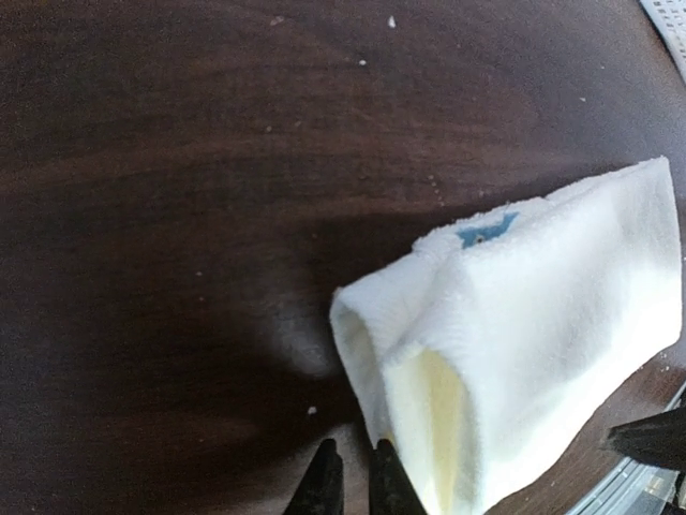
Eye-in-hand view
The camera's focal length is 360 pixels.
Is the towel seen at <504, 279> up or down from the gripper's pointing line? Up
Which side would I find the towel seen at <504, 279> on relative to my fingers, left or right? Right
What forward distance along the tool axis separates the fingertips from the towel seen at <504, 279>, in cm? ~3.1 cm
